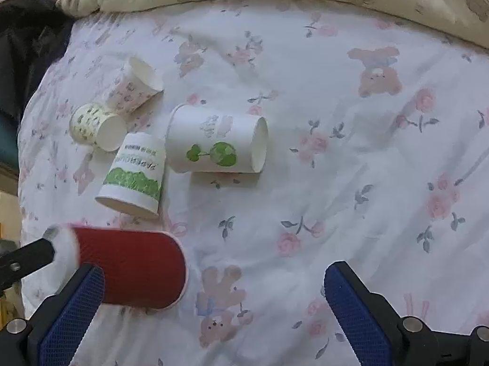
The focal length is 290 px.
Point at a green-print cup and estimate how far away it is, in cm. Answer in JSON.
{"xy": [206, 138], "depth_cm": 25.1}
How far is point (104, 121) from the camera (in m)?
0.37
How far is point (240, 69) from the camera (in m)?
0.33
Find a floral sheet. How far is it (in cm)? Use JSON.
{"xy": [426, 159], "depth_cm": 18.1}
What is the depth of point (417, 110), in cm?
19.4
